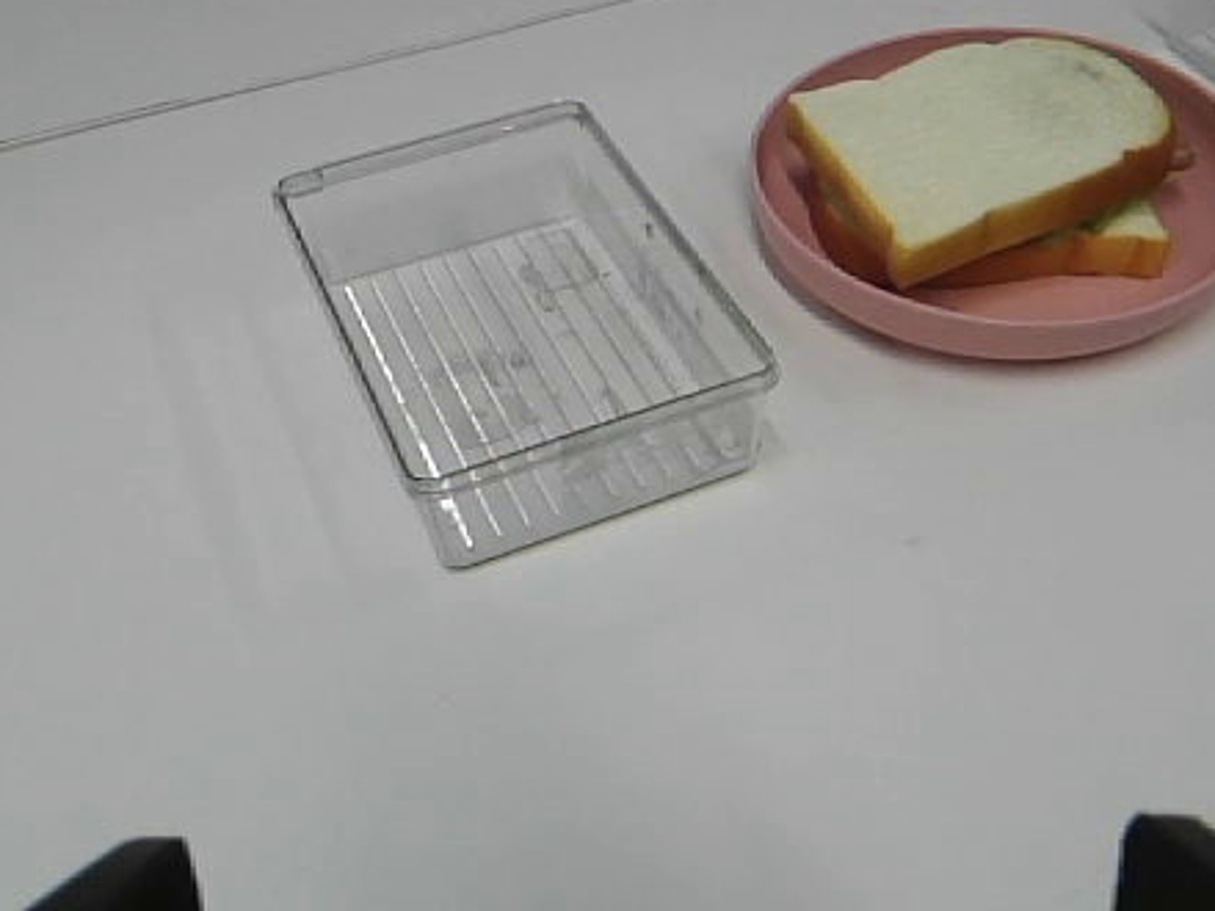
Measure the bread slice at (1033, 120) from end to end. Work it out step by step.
Physical size ≈ 13.6 cm
Edge pixels: (836, 196), (1141, 80)
Size in the image = √((1141 - 836)² + (196 - 80)²) = 326 px
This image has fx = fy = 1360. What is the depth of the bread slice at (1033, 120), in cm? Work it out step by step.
Distance = focal length · physical size / size in the image = 1360 · 13.6 / 326 = 56.7 cm
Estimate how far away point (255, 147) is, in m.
0.641
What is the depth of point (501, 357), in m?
0.540
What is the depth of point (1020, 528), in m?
0.474
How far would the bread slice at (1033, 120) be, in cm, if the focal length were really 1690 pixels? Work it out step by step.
Distance = focal length · physical size / size in the image = 1690 · 13.6 / 326 = 70.5 cm
